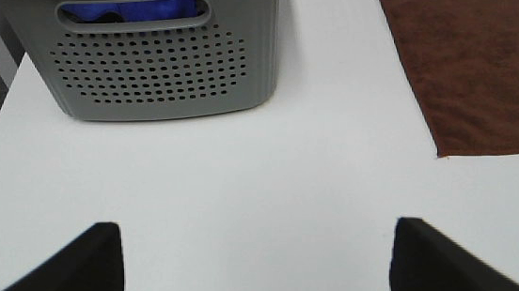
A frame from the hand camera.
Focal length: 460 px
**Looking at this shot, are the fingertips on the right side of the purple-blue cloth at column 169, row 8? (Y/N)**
Y

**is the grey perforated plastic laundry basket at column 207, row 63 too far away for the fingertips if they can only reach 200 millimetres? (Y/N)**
Y

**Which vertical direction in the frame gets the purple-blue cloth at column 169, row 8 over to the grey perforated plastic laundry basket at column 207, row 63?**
down

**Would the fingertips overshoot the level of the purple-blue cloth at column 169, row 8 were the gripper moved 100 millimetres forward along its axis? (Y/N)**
N

